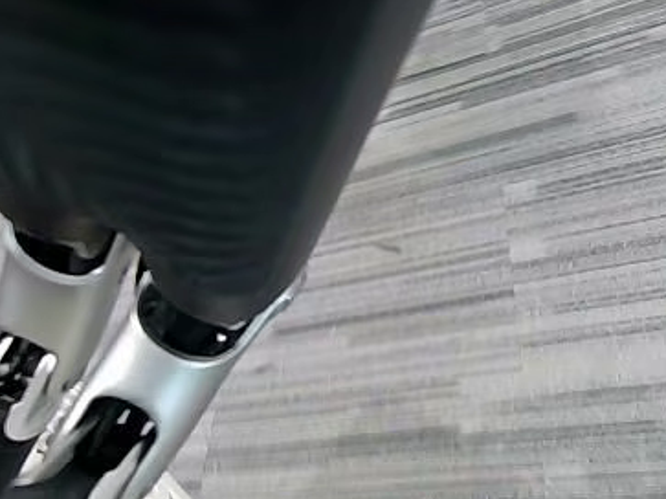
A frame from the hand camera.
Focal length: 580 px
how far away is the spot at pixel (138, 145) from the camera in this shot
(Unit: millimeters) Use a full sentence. The distance between the lens and the spot at pixel (138, 145) is 60 mm.
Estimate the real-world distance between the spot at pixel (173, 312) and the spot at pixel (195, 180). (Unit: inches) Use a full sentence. The distance separating the spot at pixel (173, 312) and the spot at pixel (195, 180) is roughly 1.0 in.
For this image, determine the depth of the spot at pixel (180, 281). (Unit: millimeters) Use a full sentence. Relative to the camera, the spot at pixel (180, 281) sits at a depth of 80 mm.
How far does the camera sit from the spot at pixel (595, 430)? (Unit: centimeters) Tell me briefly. The spot at pixel (595, 430) sits 54.8 cm from the camera.
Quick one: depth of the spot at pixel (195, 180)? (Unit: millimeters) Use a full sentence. The spot at pixel (195, 180) lies at roughly 64 mm from the camera.
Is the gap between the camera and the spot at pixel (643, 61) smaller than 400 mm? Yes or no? No.
